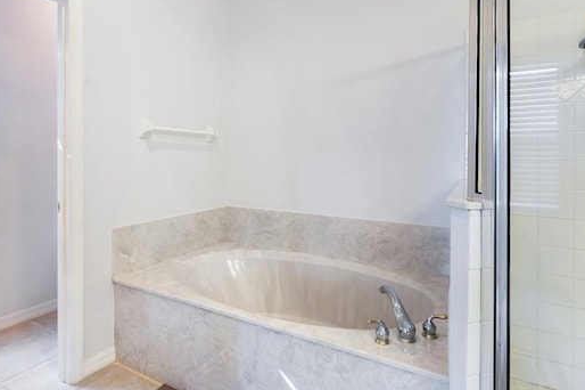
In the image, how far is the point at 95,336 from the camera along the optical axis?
1.80m

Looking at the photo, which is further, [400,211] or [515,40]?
[400,211]

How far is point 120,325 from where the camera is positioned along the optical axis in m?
1.87

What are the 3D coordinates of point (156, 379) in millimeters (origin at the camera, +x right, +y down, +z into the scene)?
(-676, 907, 1747)

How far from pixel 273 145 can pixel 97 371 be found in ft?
5.38

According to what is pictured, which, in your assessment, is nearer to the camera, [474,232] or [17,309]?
[474,232]

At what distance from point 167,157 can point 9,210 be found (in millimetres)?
1119

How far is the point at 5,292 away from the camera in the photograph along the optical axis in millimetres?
2242

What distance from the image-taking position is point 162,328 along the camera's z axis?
1714 mm

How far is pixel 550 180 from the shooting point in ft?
4.93

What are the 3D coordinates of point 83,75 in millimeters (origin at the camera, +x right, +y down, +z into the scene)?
(-1032, -590, 1651)

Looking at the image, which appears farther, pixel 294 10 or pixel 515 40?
pixel 294 10

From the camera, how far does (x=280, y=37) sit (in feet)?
7.65

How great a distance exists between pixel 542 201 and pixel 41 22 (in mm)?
3182

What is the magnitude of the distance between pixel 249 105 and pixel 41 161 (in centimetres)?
151

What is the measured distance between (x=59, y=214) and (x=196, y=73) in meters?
1.24

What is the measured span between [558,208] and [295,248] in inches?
56.9

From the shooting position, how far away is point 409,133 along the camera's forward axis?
1.95m

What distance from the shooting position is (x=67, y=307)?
168 cm

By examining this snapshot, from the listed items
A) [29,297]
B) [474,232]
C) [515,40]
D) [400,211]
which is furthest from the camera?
[29,297]

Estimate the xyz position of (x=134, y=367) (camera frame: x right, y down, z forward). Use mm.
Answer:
(-820, 891, 1823)

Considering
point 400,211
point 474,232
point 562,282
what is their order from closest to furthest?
point 474,232 < point 562,282 < point 400,211

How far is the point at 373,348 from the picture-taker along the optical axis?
4.05ft
